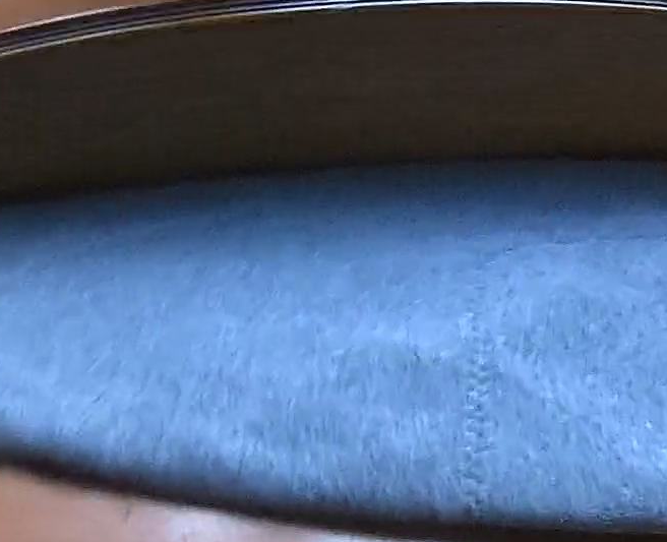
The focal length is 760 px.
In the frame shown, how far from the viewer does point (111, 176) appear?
34.7 cm

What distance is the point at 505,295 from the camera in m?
0.27

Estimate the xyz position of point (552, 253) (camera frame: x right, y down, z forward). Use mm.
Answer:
(83, -8, 282)

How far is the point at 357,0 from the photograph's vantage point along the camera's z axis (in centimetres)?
29.3

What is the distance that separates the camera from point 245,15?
295 mm

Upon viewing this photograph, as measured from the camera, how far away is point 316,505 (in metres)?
0.21

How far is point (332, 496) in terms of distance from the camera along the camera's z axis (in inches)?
8.15

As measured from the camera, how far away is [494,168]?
12.99 inches

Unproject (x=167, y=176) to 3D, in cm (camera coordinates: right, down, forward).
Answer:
(-7.6, -4.5, 34.6)

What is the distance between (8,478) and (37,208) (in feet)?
0.53

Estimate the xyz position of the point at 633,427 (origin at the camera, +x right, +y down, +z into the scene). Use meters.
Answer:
(0.090, 0.044, 0.212)

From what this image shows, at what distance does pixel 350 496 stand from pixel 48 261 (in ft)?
0.59

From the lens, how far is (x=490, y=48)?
11.86 inches

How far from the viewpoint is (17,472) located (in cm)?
22.8

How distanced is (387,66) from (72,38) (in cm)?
13.3
